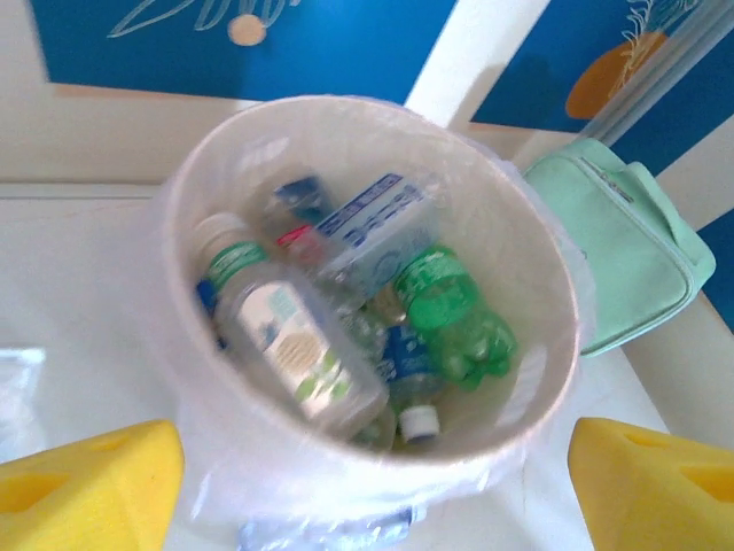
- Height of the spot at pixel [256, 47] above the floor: 8 in
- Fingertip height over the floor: 16 in
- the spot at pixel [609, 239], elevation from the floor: 7 in
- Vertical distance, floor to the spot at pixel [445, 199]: 10 in
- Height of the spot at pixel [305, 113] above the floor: 11 in
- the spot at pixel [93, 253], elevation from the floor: 0 in
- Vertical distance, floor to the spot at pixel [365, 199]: 10 in
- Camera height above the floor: 19 in
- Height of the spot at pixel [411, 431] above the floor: 7 in
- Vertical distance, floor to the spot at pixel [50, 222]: 0 in
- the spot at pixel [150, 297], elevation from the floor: 11 in
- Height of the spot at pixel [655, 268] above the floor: 8 in
